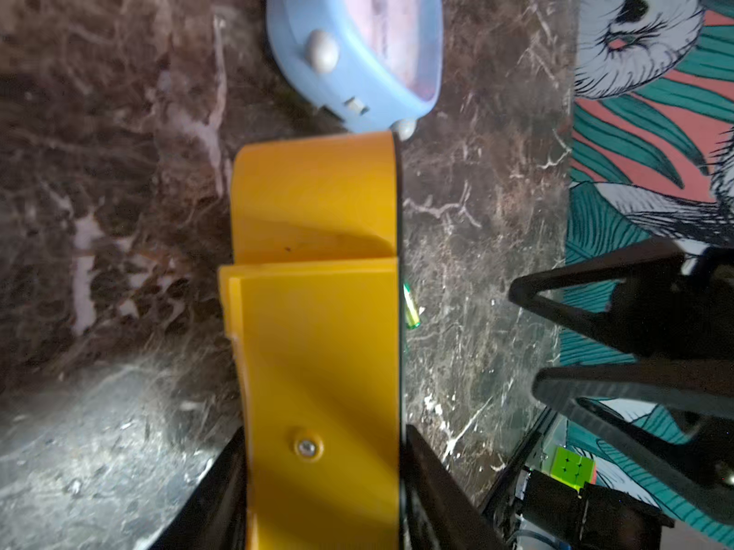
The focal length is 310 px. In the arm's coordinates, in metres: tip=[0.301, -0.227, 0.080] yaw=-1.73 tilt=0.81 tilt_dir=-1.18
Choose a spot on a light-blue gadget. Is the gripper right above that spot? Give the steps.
Light-blue gadget: pixel (358, 52)
Where the gripper would land: (324, 441)
Error right in the picture ≈ 0.033 m
Error up in the picture ≈ 0.127 m
Picture right, in the arm's axes = (cos(yaw), sin(yaw)) = (cos(-1.73), sin(-1.73)) = (-0.159, -0.987)
Picture up, in the arm's axes = (-sin(yaw), cos(yaw)) = (0.987, -0.159)
Move = error right * picture right + error up * picture up = 0.033 * (-0.159, -0.987) + 0.127 * (0.987, -0.159) = (0.120, -0.053) m
Target = tip + move = (0.301, -0.227) + (0.120, -0.053) = (0.421, -0.280) m
Length of the move = sqrt(0.120^2 + (-0.053)^2) = 0.131 m
Lined up (within 0.02 m)? 0.131 >= 0.02, so no
